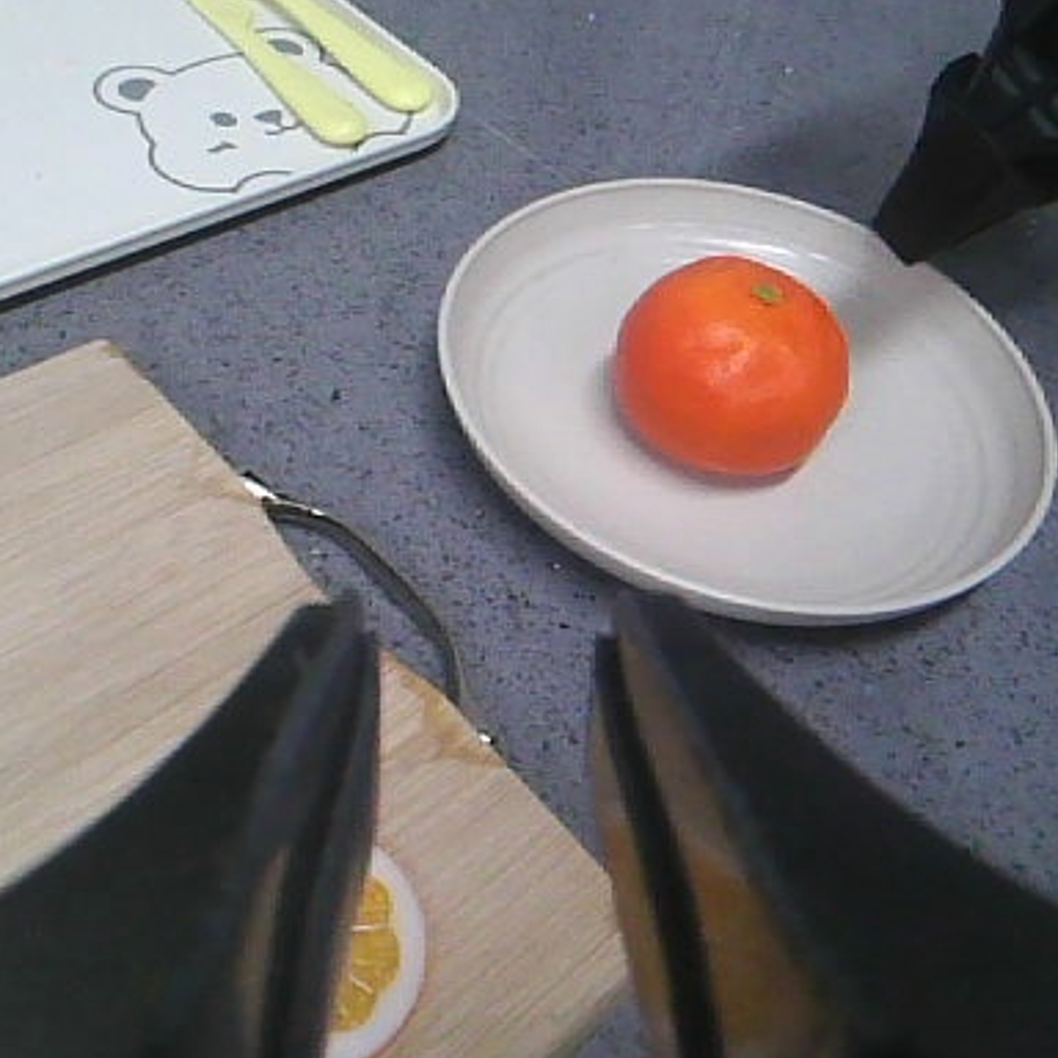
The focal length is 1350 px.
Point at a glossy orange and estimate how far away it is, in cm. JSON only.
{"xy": [734, 373], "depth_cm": 39.6}
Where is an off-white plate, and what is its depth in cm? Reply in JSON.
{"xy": [921, 491], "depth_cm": 44.0}
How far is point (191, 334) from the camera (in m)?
0.447
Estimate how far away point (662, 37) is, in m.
0.643
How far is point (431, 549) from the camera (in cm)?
39.7
